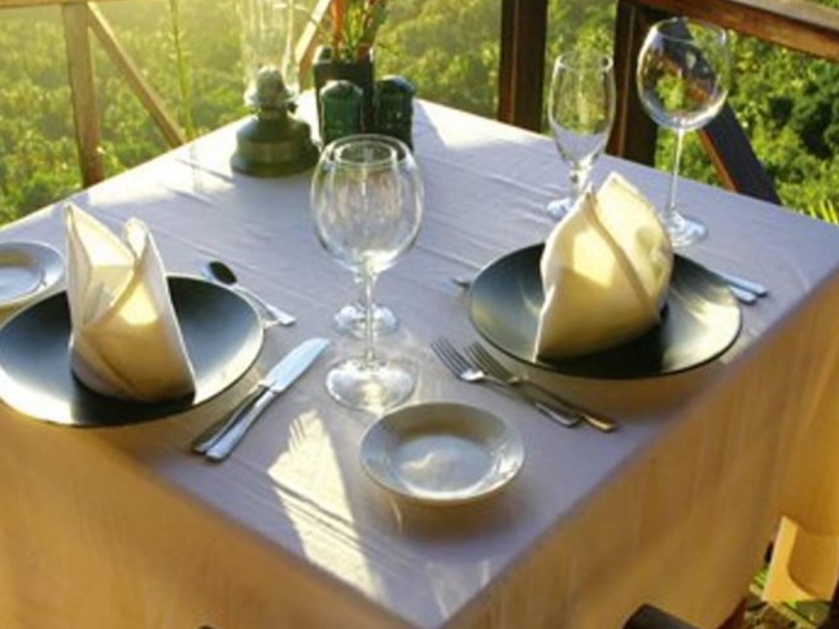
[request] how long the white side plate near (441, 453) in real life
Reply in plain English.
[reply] around 0.13 meters
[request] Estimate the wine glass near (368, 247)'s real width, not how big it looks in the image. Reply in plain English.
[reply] About 0.08 meters, judging by the image.
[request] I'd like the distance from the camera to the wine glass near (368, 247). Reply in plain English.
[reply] Close to 1.36 meters.
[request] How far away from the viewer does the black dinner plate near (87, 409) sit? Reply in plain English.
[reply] Estimated at 1.35 meters.
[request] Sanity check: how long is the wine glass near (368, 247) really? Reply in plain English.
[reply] It's 0.23 meters long.
